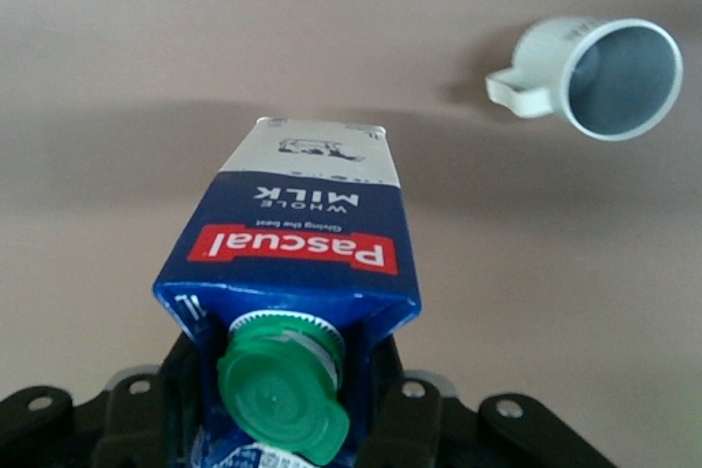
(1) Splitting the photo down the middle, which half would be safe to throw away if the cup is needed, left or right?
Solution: left
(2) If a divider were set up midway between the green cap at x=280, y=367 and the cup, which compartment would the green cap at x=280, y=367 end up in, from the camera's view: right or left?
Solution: left
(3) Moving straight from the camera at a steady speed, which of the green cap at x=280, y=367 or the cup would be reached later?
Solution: the cup
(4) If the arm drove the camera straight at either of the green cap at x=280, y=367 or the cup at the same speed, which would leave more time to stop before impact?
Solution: the cup
